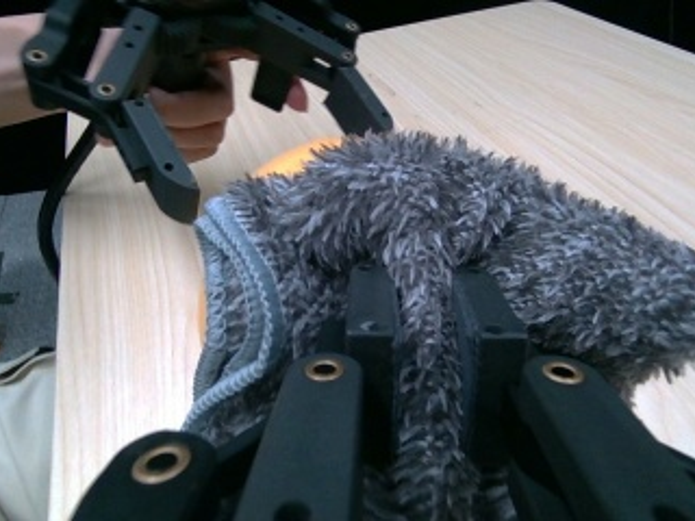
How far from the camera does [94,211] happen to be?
33.9 cm

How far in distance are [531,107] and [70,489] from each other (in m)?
0.412

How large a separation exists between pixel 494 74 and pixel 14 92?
0.391 m

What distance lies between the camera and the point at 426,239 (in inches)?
3.71

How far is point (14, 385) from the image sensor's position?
333mm

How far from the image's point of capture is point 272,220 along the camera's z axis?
0.344 ft

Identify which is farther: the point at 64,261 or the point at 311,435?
the point at 64,261

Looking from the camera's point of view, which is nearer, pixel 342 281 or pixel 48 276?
pixel 342 281

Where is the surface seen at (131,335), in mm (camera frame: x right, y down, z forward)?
(-114, 40, 255)

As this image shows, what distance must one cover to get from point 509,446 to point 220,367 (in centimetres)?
5.7

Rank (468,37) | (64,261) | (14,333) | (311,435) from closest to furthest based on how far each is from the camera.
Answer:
(311,435)
(64,261)
(468,37)
(14,333)

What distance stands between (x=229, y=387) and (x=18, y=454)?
29.3cm

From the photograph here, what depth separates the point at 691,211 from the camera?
0.955 ft

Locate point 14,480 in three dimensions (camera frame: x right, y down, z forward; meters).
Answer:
(-0.201, 0.134, 0.293)

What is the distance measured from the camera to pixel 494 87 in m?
0.437

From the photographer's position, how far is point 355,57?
0.211 meters

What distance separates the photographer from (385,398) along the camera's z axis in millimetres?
74
